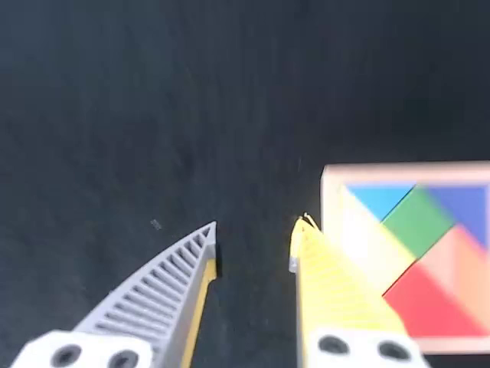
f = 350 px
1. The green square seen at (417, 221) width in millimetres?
roughly 36 mm
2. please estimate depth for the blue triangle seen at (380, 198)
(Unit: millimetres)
roughly 249 mm
